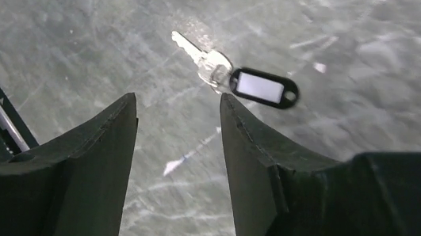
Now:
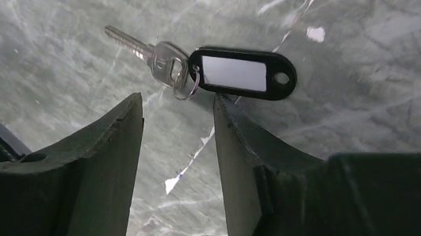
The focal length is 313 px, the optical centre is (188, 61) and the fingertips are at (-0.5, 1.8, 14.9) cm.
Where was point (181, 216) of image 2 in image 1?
[169, 198]
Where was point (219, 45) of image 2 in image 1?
[257, 64]
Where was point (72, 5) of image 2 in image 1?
[152, 10]
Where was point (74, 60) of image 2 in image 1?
[130, 50]
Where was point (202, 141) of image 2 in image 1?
[216, 130]
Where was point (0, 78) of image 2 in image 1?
[35, 50]
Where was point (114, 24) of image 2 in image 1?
[182, 31]
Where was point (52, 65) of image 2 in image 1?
[104, 50]
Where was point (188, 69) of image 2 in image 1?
[229, 76]
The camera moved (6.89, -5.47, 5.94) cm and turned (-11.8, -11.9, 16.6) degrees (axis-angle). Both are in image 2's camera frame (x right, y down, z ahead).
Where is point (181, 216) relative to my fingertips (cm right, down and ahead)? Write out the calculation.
Match in image 1: (169, 198)
Lens distortion: small
With the camera's turn undone = (169, 198) rotated by (11.8, 11.9, -16.6) degrees = (262, 120)
Shift in y = 120 - 216 = -96 px
Pixels from centre = 120 - 61 = 59 px
Depth = (focal length · move down - pixels from centre · move ahead) / shift = (313 · (-5.47) - 59 · 5.94) / (-96) = (-1712.11 - 350.46) / (-96) = -2062.57 / (-96) = 21.5 cm
Right of the camera = (x - centre x) · depth / focal length = (181 - 188) · 21.5 / 313 = -0.5 cm
Down from the camera = (y - centre y) · depth / focal length = (216 - 61) · 21.5 / 313 = 10.6 cm
From the fingertips = (right, down, depth) - fingertips = (-0.5, 10.6, 21.5) - (-0.5, 1.8, 14.9) = (0.0, 8.8, 6.6) cm
Between the fingers? no
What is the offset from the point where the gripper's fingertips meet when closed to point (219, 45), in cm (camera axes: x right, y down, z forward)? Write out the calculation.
Match in image 1: (257, 64)
Lens distortion: small
With the camera's turn undone = (257, 64) rotated by (11.8, 11.9, -16.6) degrees = (320, -35)
Shift in x = 320 - 219 = 101 px
Pixels from centre = 320 - 188 = 132 px
Depth = (focal length · move right - pixels from centre · move ahead) / shift = (313 · 6.89 - 132 · 5.94) / 101 = (2156.57 - 784.08) / 101 = 1372.49 / 101 = 13.6 cm
Right of the camera = (x - centre x) · depth / focal length = (219 - 188) · 13.6 / 313 = 1.3 cm
Down from the camera = (y - centre y) · depth / focal length = (45 - 61) · 13.6 / 313 = -0.7 cm
From the fingertips = (right, down, depth) - fingertips = (1.3, -0.7, 13.6) - (-0.5, 1.8, 14.9) = (1.8, -2.5, -1.3) cm
Between the fingers? no
